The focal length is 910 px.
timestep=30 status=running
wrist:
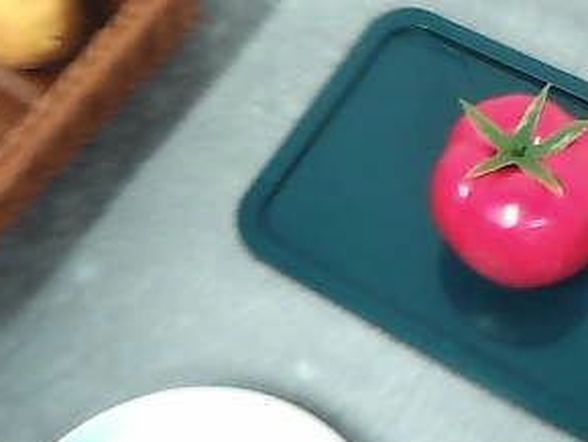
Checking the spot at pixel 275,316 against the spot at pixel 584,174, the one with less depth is the spot at pixel 584,174.
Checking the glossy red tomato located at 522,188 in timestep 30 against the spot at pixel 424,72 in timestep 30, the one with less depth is the glossy red tomato located at 522,188 in timestep 30.
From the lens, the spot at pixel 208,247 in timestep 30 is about 46.0 centimeters away.
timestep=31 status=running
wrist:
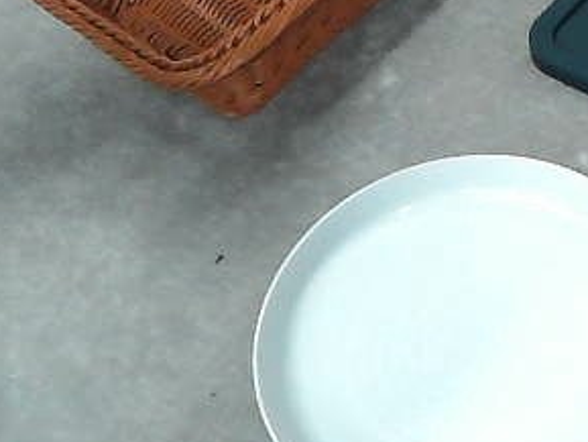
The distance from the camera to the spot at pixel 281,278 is 42.9 centimeters.
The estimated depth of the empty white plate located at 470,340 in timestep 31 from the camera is 39.3 centimeters.
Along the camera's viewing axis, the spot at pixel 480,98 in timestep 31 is 48.0 centimeters out.
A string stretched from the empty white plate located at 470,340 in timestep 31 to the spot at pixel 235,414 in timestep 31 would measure 11.2 centimeters.
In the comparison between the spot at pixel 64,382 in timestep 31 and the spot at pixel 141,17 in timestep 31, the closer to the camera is the spot at pixel 64,382 in timestep 31.
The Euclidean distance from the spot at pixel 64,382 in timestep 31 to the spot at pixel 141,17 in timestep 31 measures 24.8 centimeters.
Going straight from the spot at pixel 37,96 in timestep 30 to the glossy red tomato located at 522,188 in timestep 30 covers 27.1 centimeters.
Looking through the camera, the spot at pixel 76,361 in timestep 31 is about 46.1 centimeters away.
